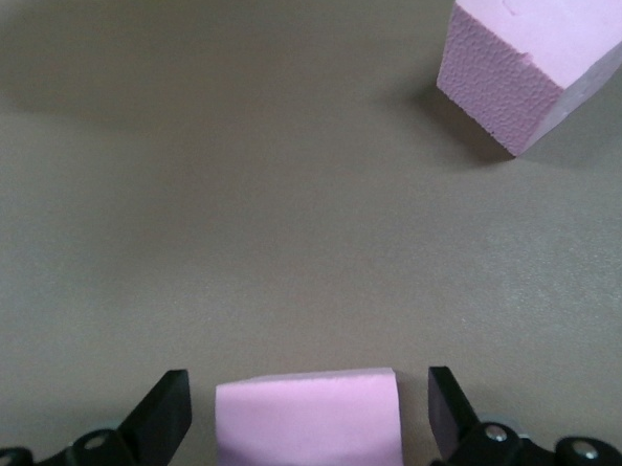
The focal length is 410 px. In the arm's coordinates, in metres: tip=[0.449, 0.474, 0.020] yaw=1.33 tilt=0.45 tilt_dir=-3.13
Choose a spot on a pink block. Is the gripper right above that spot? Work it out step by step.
Pink block: pixel (319, 423)
Going straight down, the gripper lands at: (310, 373)
Error right in the image ≈ 0.009 m
Error up in the image ≈ -0.013 m
Image right, in the arm's axes = (cos(yaw), sin(yaw)) = (cos(1.33), sin(1.33)) = (0.238, 0.971)
Image up, in the arm's axes = (-sin(yaw), cos(yaw)) = (-0.971, 0.238)
Move = error right * image right + error up * image up = 0.009 * (0.238, 0.971) + (-0.013) * (-0.971, 0.238) = (0.015, 0.006) m
Target = tip + move = (0.449, 0.474) + (0.015, 0.006) = (0.464, 0.480) m
Distance to move = sqrt(0.015^2 + 0.006^2) = 0.016 m
Lined up (within 0.02 m)? 0.016 < 0.02, so yes
